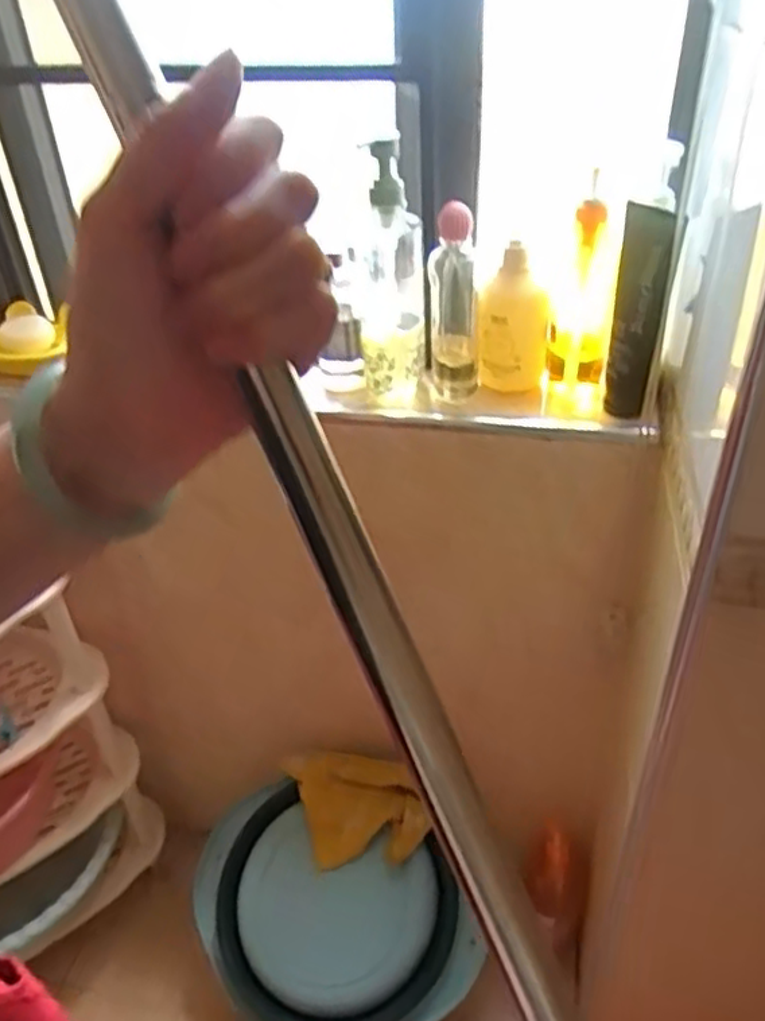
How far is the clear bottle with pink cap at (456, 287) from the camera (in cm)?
83.2
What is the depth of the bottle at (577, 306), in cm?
81.9
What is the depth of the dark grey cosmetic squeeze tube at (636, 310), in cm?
77.1
